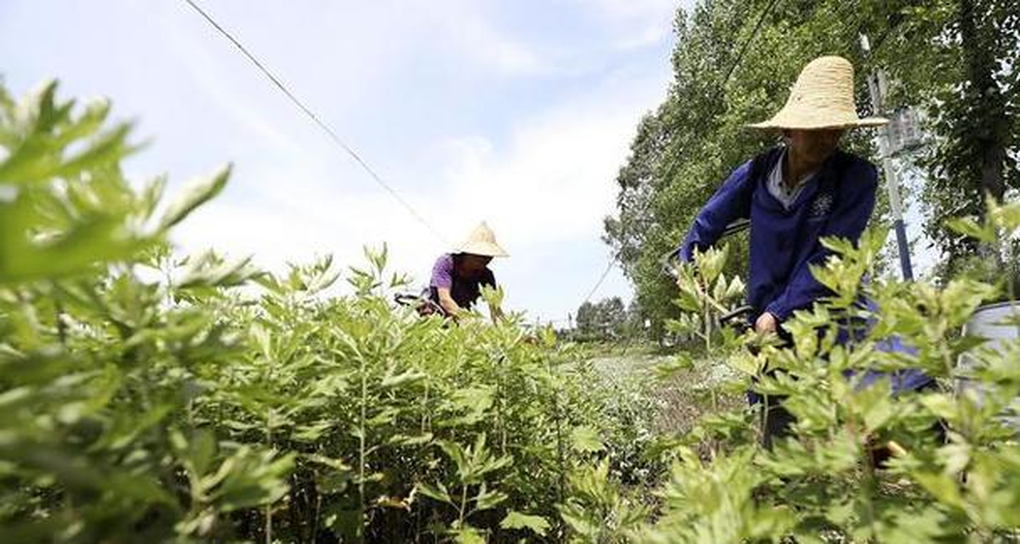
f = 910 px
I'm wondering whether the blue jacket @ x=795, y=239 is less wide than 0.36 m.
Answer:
No
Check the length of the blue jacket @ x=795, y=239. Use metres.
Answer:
0.77
